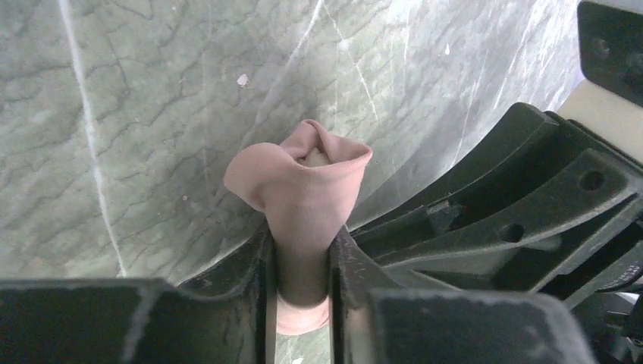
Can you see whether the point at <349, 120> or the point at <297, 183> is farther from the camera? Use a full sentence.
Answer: Looking at the point at <349, 120> and the point at <297, 183>, the one further back is the point at <349, 120>.
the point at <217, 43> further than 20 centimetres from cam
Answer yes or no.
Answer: No.
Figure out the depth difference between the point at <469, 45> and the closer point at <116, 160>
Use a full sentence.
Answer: The camera's distance to the point at <469, 45> is greater than its distance to the point at <116, 160> by 10.5 centimetres.
